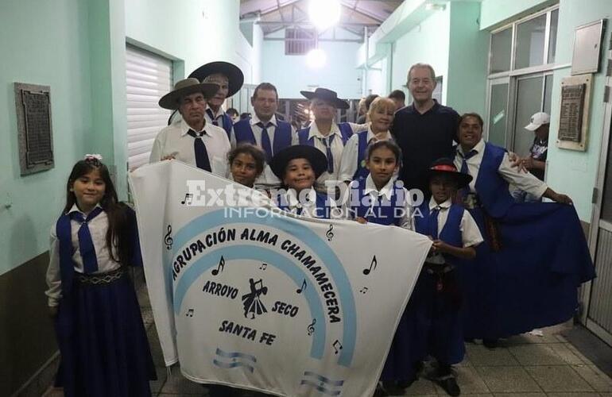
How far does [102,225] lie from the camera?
2248mm

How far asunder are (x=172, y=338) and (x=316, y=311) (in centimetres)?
69

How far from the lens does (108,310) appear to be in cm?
227

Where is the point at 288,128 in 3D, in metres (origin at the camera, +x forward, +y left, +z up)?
(3.40, 0.12, 0.46)

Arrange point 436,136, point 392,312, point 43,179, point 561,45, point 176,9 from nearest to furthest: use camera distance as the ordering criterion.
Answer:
point 392,312 → point 43,179 → point 436,136 → point 561,45 → point 176,9

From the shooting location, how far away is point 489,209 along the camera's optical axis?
3062 millimetres

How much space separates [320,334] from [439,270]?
75 cm

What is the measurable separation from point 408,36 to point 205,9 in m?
4.61

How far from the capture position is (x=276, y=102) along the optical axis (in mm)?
3344

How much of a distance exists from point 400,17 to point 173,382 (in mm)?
8001

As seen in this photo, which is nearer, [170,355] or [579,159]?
[170,355]

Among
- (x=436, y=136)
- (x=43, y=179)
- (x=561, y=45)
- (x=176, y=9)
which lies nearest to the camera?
(x=43, y=179)

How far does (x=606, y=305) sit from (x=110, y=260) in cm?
305

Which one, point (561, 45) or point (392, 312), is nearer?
point (392, 312)

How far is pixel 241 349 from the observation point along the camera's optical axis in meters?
2.29

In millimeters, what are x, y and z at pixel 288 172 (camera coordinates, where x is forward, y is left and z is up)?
(2639, 91, 132)

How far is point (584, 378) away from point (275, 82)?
17.1 meters

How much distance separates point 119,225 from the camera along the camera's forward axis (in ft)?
7.45

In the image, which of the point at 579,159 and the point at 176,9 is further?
the point at 176,9

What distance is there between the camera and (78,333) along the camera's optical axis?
7.46 feet

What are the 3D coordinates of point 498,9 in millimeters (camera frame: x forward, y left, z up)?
(5863, -2185, 2140)

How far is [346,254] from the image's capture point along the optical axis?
2184mm

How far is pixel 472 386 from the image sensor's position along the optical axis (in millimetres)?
2854
